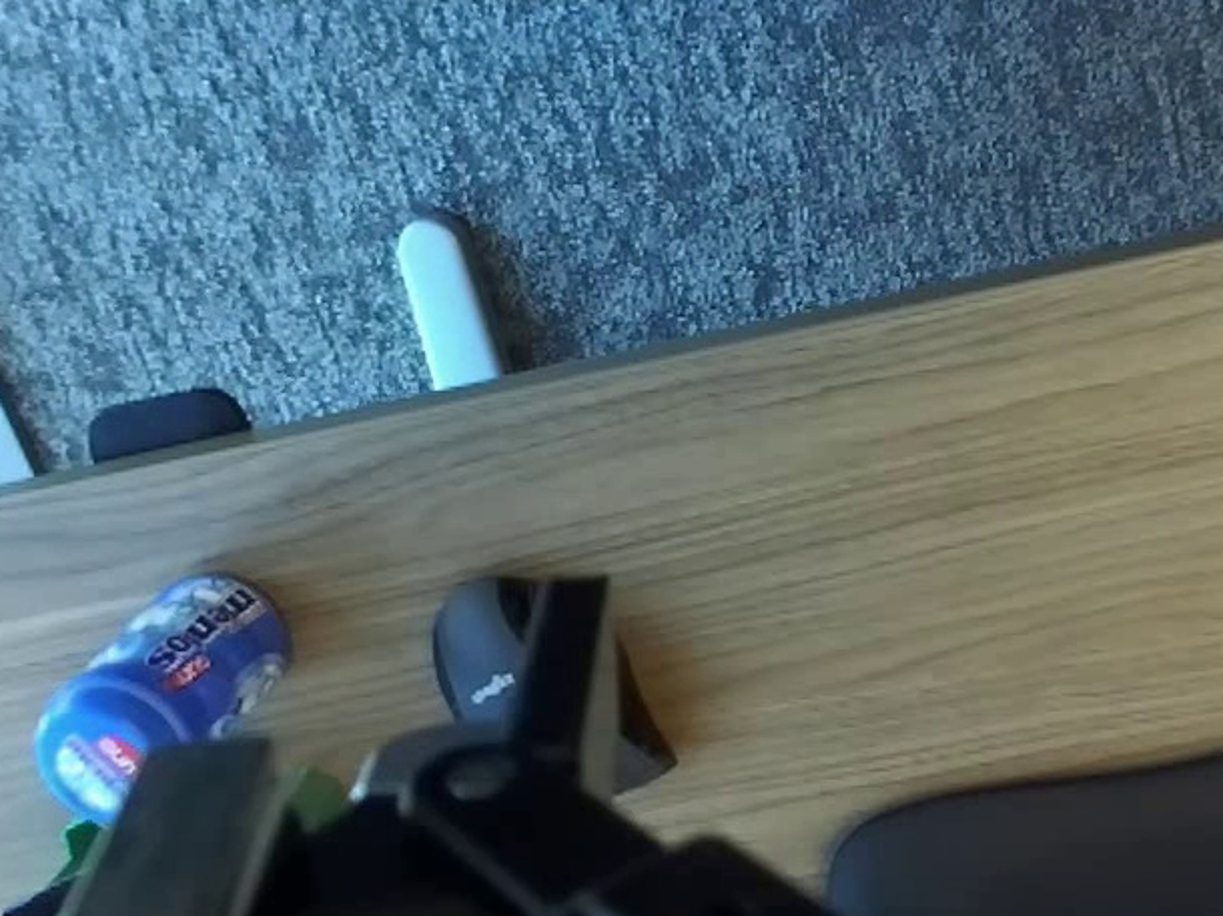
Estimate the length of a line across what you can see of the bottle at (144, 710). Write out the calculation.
Real size ≈ 10.3 cm
Opposite edges: (56, 796), (263, 595)
Apparent size = sqrt((263 - 56)^2 + (796 - 595)^2) = 289 px
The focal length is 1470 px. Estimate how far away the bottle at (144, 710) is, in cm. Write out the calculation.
Distance = focal length * real size / apparent size = 1470 * 10.3 / 289 = 52.4 cm
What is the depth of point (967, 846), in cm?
56.8
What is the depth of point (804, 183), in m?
1.225
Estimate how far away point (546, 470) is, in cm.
54.7
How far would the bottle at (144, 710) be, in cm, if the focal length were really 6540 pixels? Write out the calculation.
Distance = focal length * real size / apparent size = 6540 * 10.3 / 289 = 233.1 cm
